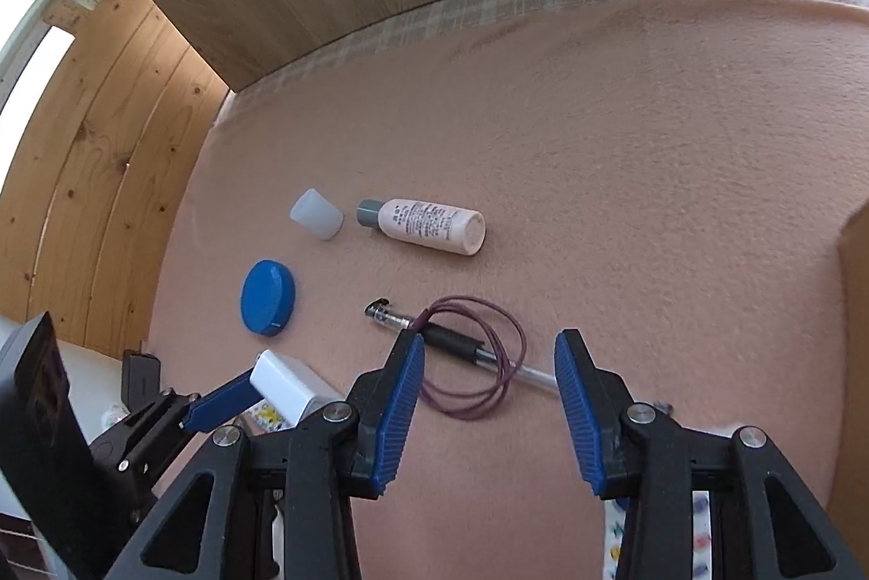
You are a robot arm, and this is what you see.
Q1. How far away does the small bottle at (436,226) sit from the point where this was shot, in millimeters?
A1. 171 mm

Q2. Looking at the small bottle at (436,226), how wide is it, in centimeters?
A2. 2.0 cm

